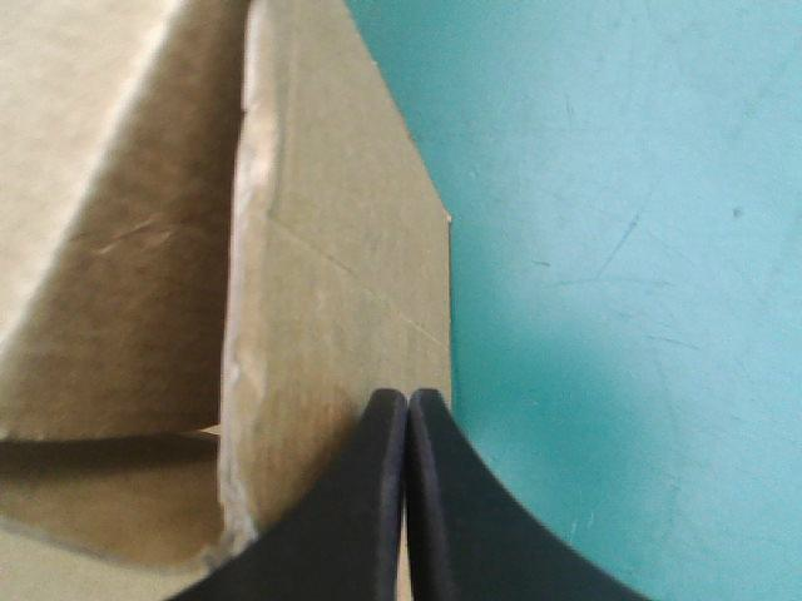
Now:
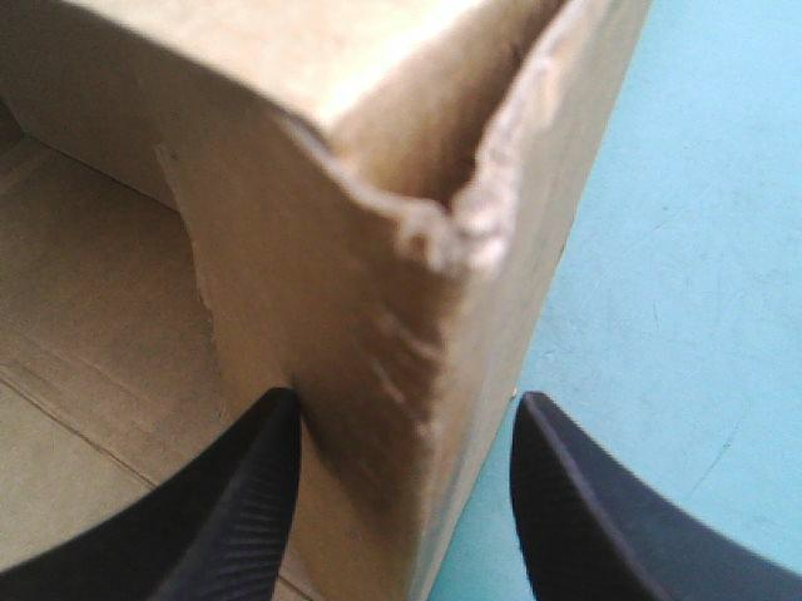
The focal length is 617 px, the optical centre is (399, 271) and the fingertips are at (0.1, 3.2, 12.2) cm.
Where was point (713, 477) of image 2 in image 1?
[620, 255]
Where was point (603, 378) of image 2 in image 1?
[521, 183]
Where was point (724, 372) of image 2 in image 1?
[635, 153]
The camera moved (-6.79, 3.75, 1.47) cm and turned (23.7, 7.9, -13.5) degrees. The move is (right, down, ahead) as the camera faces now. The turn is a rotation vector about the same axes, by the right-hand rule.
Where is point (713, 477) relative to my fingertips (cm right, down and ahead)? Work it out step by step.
Same point in image 1: (620, 255)
Lens distortion: small
Without the rotation = (620, 255) rotated by (-23.7, -7.9, 13.5) degrees = (510, 563)
Shift in x = 510 − 713 = -203 px
Pixels from centre = 510 − 399 = 111 px
Depth = (focal length × move right − pixels from centre × move ahead) ÷ shift = (617 × (-6.79) − 111 × 1.47) ÷ (-203) = (-4189.43 − 163.17) ÷ (-203) = -4352.6 ÷ (-203) = 21.4 cm
Right of the camera = (x − centre x) × depth ÷ focal length = (713 − 399) × 21.4 ÷ 617 = 10.9 cm
Down from the camera = (y − centre y) × depth ÷ focal length = (477 − 271) × 21.4 ÷ 617 = 7.1 cm
From the fingertips = (right, down, depth) − fingertips = (10.9, 7.1, 21.4) − (0.1, 3.2, 12.2) = (10.8, 3.9, 9.2) cm
Between the fingers? no
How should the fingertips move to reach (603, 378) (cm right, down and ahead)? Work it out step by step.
Same point in image 1: (521, 183)
Lens distortion: small
Without the rotation = (521, 183) rotated by (-23.7, -7.9, 13.5) degrees = (423, 462)
Shift in x = 423 − 603 = -180 px
Pixels from centre = 423 − 399 = 24 px
Depth = (focal length × move right − pixels from centre × move ahead) ÷ shift = (617 × (-6.79) − 24 × 1.47) ÷ (-180) = (-4189.43 − 35.28) ÷ (-180) = -4224.71 ÷ (-180) = 23.5 cm
Right of the camera = (x − centre x) × depth ÷ focal length = (603 − 399) × 23.5 ÷ 617 = 7.8 cm
Down from the camera = (y − centre y) × depth ÷ focal length = (378 − 271) × 23.5 ÷ 617 = 4.1 cm
From the fingertips = (right, down, depth) − fingertips = (7.8, 4.1, 23.5) − (0.1, 3.2, 12.2) = (7.7, 0.9, 11.3) cm
Between the fingers? no
